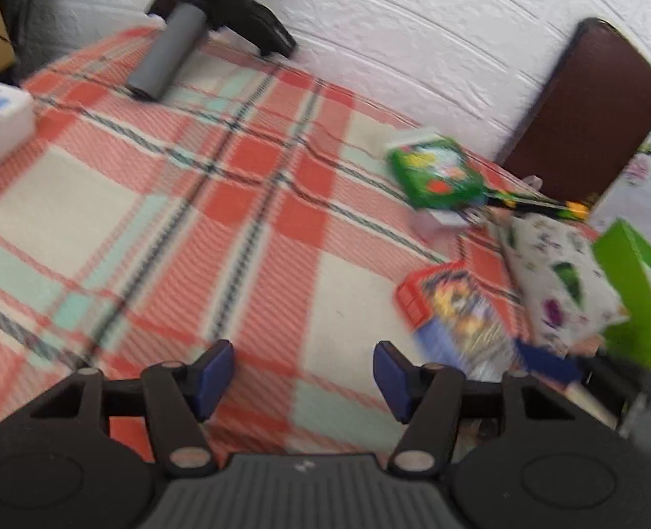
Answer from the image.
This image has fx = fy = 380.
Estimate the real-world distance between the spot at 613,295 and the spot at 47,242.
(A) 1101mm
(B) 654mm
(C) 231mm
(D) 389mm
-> (D)
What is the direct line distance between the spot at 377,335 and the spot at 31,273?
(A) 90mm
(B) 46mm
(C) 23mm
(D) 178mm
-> (D)
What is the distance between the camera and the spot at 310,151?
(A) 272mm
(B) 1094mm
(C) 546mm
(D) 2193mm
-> (A)
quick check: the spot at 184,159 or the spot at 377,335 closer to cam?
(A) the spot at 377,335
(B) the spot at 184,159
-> (A)
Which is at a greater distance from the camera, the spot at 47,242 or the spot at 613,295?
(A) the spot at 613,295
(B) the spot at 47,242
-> (A)
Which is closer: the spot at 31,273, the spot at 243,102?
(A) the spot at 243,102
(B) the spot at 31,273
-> (B)
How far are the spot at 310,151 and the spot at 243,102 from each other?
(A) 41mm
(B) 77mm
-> (B)
